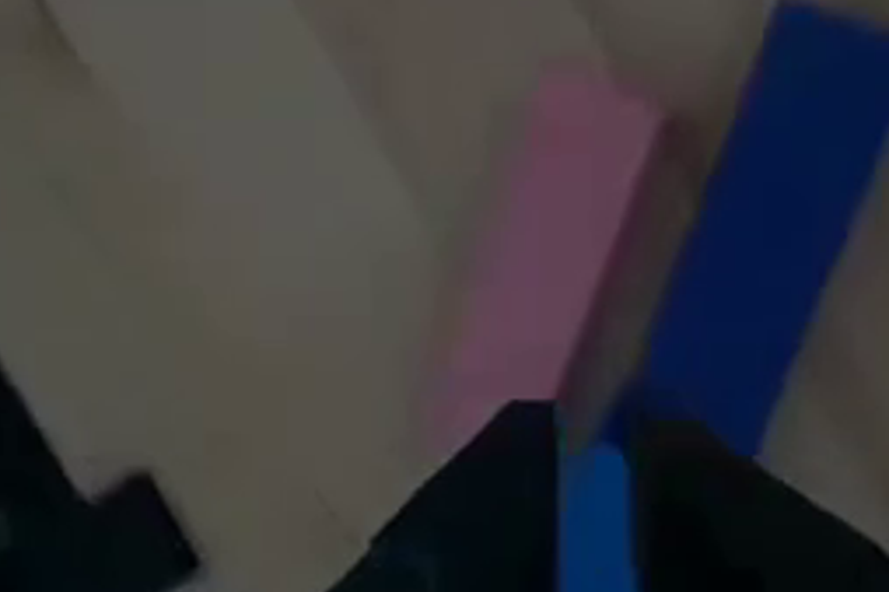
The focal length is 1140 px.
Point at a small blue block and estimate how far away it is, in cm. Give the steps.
Pixel: (586, 558)
Edge pixels: (644, 354), (776, 412)
Apparent size = sqrt((776 - 644)^2 + (412 - 354)^2) = 144 px
True size: about 2.4 cm
Depth = focal length * true size / apparent size = 1140 * 2.4 / 144 = 19.0 cm
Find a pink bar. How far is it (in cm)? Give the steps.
Pixel: (540, 271)
Edge pixels: (478, 248), (595, 295)
Apparent size = sqrt((595 - 478)^2 + (295 - 248)^2) = 126 px
True size: about 2.3 cm
Depth = focal length * true size / apparent size = 1140 * 2.3 / 126 = 20.8 cm
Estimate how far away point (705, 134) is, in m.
0.206
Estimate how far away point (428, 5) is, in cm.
21.6
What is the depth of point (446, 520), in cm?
7.9
